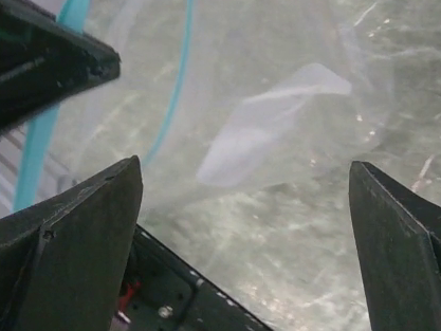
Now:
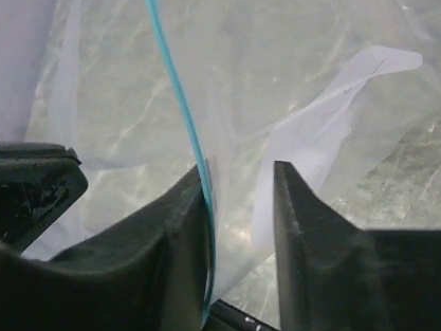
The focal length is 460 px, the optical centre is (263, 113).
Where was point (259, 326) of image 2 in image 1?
[201, 280]
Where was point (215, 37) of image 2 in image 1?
[225, 37]
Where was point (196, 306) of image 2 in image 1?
on the gripper
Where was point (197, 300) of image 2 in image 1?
on the gripper
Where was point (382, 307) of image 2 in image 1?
on the gripper
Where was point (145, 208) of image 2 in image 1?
on the gripper
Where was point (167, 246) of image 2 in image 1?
on the gripper
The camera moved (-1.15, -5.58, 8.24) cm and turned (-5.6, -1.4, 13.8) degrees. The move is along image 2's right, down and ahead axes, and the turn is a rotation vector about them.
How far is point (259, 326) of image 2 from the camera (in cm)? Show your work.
Match in image 1: (201, 280)
Lens distortion: small
With the camera's turn undone = (201, 280) rotated by (5.6, 1.4, -13.8) degrees = (249, 239)
Parallax in y = 239 - 326 = -87 px
Pixels from centre = 239 - 113 = 126 px
Depth = (focal length × move down - pixels from centre × move ahead) / parallax = (460 × (-5.58) - 126 × 8.24) / (-87) = (-2566.8 - 1038.24) / (-87) = -3605.04 / (-87) = 41.4 cm
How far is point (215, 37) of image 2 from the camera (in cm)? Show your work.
Match in image 1: (225, 37)
Lens distortion: small
With the camera's turn undone = (225, 37) rotated by (5.6, 1.4, -13.8) degrees = (213, 1)
Parallax in y = 1 - 37 = -36 px
Pixels from centre = 1 - 113 = -112 px
Depth = (focal length × move down - pixels from centre × move ahead) / parallax = (460 × (-5.58) - (-112) × 8.24) / (-36) = (-2566.8 - (-922.88)) / (-36) = -1643.92 / (-36) = 45.7 cm
